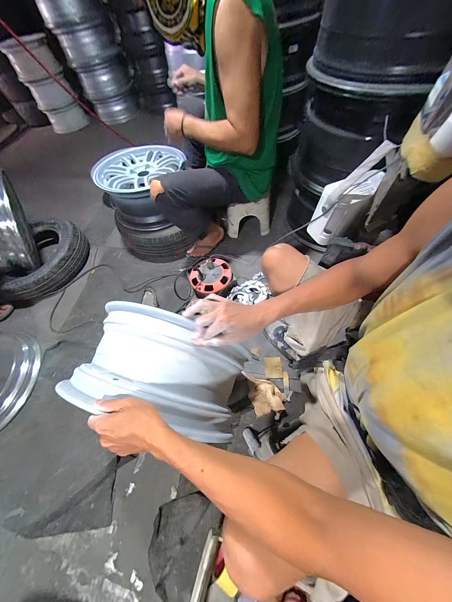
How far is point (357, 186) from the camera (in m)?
0.528
